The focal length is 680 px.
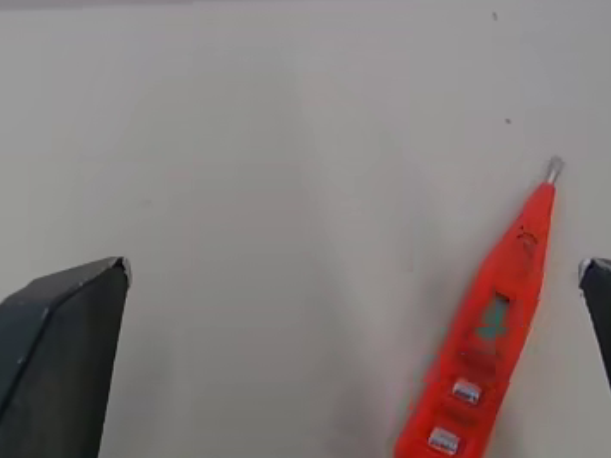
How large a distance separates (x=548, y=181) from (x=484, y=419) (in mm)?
86

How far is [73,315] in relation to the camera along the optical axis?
7.9 centimetres

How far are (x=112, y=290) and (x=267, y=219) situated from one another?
0.100 m

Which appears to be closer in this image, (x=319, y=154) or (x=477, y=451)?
(x=477, y=451)

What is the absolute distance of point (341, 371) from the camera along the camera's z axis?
16.4 centimetres

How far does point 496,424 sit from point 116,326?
99mm

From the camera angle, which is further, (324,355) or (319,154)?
(319,154)

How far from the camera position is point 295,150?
0.215 m

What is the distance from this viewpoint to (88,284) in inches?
3.37

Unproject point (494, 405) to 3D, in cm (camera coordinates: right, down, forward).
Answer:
(4.4, 4.1, 15.6)

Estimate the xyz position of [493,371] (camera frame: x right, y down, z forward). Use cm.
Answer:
(4.5, 3.4, 16.1)

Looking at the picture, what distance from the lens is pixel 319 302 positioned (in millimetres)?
177

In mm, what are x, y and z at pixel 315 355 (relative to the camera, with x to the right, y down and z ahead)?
(2, 31, 166)

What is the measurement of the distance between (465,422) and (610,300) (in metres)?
0.067

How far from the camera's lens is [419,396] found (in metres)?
0.161

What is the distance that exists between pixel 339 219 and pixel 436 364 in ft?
0.173

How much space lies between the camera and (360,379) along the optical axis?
6.44 inches

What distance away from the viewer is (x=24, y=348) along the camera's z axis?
68 mm

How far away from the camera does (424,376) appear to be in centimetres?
16.5
